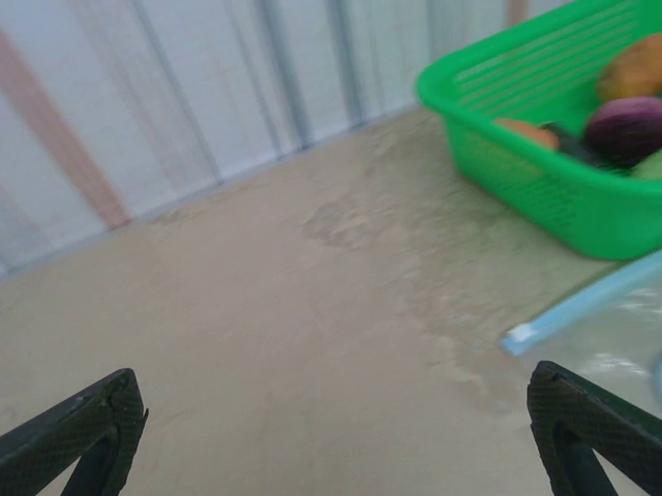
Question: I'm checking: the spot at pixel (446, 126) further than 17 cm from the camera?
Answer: Yes

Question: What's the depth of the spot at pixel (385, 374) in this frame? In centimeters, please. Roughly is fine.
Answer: 28 cm, roughly.

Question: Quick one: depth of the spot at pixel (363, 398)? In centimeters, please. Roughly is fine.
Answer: It's roughly 27 cm from the lens.

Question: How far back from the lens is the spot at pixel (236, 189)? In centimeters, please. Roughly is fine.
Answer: Its depth is about 49 cm.

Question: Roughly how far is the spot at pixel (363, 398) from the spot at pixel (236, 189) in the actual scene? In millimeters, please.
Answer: That's roughly 311 mm.

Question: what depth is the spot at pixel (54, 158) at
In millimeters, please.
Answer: Somewhere near 450 mm.

